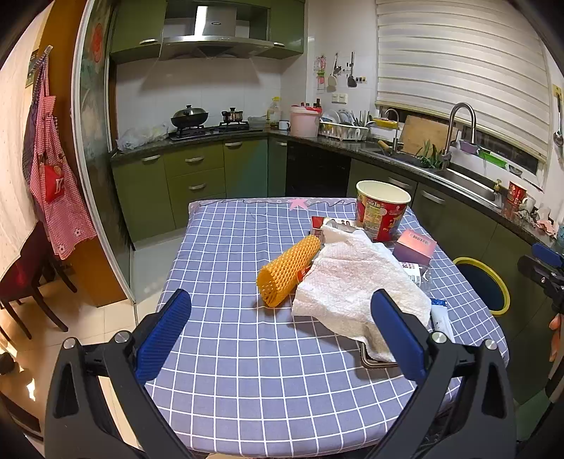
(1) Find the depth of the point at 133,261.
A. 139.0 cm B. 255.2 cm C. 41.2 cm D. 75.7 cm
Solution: A.
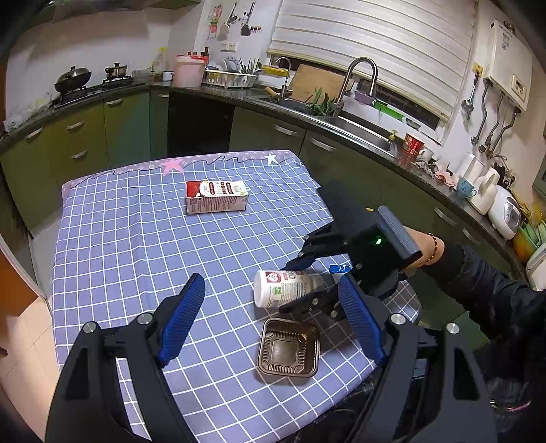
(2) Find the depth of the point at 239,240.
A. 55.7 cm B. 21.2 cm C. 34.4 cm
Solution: C.
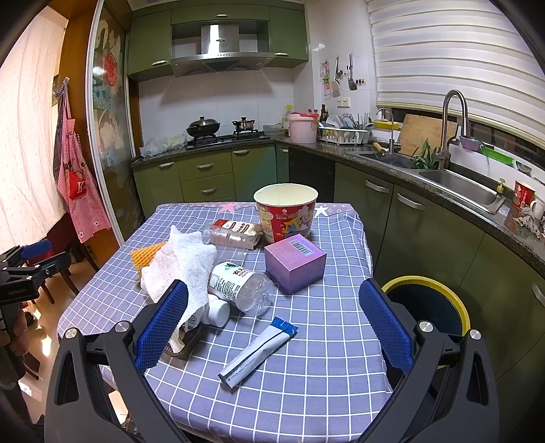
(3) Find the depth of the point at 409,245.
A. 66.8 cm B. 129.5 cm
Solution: A.
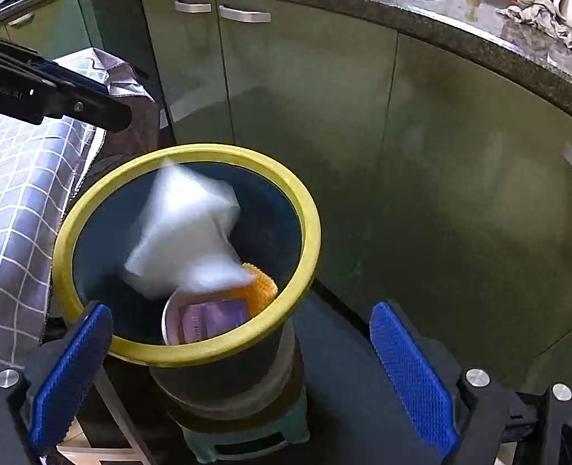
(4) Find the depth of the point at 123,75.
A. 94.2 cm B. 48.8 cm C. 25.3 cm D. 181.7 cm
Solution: B.
